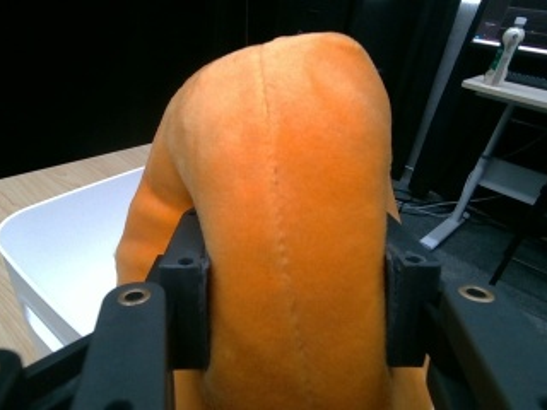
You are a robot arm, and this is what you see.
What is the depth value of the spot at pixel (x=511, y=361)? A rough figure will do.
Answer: ~5 cm.
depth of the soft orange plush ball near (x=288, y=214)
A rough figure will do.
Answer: ~7 cm.
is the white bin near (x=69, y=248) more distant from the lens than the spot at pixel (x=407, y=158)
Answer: No.
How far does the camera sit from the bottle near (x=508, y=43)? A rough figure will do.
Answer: ~126 cm.
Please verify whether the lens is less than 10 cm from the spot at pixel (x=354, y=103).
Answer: Yes.
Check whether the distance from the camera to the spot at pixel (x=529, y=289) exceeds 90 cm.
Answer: Yes.
